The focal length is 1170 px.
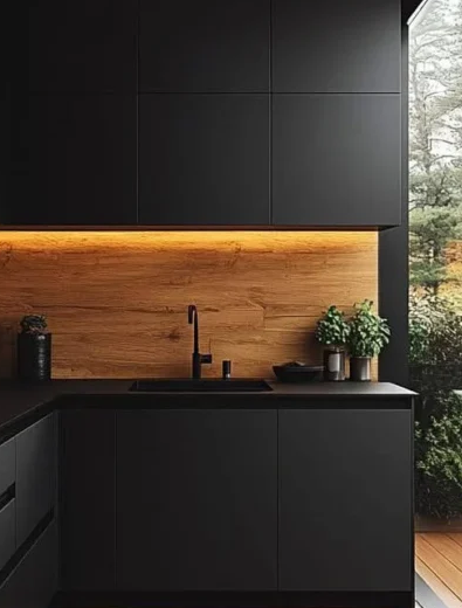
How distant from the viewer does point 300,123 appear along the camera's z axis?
4.83 metres

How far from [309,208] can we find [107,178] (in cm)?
84

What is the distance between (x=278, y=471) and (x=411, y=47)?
6.36 feet

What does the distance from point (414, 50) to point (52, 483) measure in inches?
94.8

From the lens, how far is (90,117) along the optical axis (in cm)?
480

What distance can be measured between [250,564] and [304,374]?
870 millimetres

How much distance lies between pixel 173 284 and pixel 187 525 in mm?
1168

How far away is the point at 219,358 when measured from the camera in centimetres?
518

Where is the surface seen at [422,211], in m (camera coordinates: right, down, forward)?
(0.85, -0.41, 5.21)

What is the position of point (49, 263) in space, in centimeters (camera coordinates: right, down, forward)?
(-80, -18, 514)

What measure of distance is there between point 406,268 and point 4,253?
1.78 m

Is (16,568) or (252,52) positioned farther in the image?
(252,52)

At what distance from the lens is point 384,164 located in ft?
15.9

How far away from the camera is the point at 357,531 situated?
14.8 ft

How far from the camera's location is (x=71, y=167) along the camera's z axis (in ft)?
15.7

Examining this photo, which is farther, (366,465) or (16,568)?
(366,465)

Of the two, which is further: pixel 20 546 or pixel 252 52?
pixel 252 52

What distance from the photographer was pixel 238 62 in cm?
482

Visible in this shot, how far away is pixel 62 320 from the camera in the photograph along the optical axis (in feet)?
16.8

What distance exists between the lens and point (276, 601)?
458 cm

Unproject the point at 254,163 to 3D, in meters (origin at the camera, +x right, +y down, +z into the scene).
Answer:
(0.10, -0.58, 4.82)
